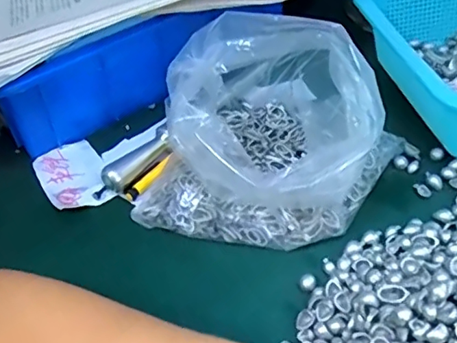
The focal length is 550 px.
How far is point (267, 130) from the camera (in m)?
0.34
